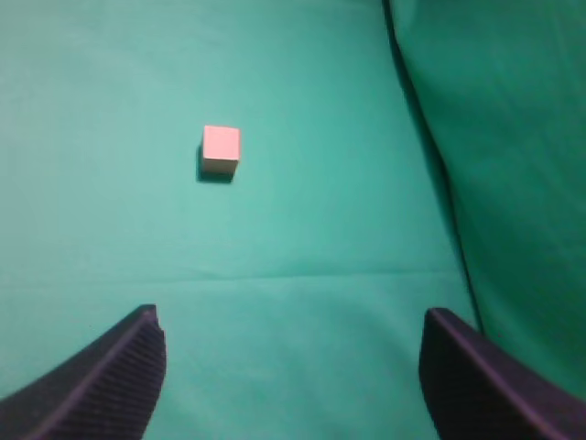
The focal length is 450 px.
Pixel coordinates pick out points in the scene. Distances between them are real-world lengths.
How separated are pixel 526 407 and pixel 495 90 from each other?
374mm

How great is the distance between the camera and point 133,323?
103 millimetres

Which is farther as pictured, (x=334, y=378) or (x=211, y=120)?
(x=211, y=120)

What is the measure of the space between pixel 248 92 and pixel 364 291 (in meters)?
0.219

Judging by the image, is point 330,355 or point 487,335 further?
point 487,335

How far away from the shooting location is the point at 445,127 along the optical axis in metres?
0.458

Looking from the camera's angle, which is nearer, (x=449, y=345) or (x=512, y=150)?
(x=449, y=345)

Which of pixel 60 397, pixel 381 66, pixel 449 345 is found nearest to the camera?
pixel 60 397

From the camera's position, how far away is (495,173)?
1.308ft

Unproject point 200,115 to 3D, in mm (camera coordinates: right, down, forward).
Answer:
(-88, -81, 416)

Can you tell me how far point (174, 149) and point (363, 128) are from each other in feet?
0.626

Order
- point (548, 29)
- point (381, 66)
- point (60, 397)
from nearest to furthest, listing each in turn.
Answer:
point (60, 397) < point (548, 29) < point (381, 66)

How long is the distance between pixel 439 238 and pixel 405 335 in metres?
0.103

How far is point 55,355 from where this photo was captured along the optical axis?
32.0 cm

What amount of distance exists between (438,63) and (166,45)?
27.2 centimetres

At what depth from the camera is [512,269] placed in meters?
0.388

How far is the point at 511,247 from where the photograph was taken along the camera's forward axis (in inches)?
15.25

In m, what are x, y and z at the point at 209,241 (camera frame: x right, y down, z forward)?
(-0.072, 0.032, 0.376)

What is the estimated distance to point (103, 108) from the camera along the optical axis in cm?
39.4

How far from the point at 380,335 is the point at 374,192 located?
134mm

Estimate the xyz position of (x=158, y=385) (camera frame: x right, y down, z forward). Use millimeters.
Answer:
(-35, 46, 115)

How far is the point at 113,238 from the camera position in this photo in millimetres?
357

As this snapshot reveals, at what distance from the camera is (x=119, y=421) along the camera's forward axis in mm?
92
